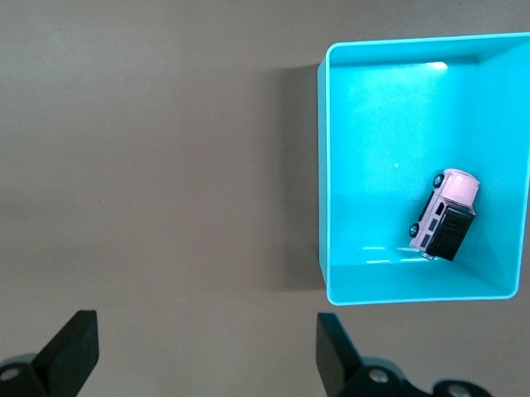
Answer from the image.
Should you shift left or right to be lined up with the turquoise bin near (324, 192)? Right.
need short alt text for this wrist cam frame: Toy car in a blue bin, seen from above
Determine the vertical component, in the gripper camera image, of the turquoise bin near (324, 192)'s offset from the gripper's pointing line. Up by 1.3 centimeters.
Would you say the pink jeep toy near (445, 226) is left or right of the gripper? Right.
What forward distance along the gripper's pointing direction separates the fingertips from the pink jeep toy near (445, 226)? ~33.4 centimeters.
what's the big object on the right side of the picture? It's a bright blue open-top plastic bin.
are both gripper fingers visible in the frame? Yes, both are visible along the bottom edge.
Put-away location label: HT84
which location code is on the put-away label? The put-away location code is HT84.
